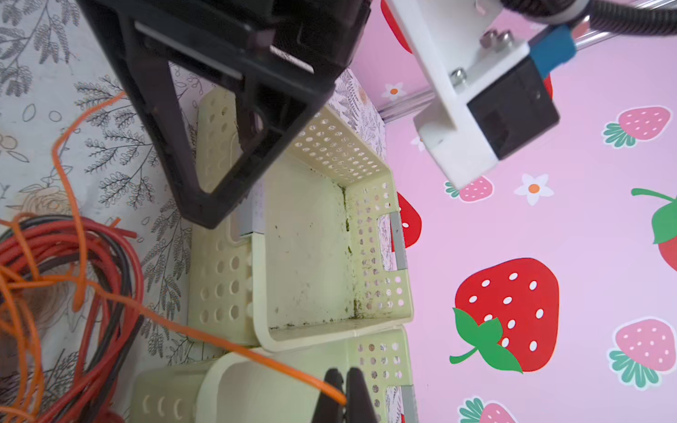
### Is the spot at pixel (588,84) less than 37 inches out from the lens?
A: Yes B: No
A

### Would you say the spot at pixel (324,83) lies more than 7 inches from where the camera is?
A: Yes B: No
B

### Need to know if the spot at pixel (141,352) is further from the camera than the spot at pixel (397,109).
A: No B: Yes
A

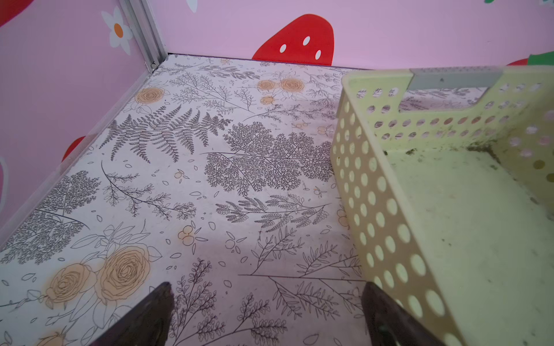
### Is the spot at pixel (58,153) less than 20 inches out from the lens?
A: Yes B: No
A

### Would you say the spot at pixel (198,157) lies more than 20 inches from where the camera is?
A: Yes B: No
B

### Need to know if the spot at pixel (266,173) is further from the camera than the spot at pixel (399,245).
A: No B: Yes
B

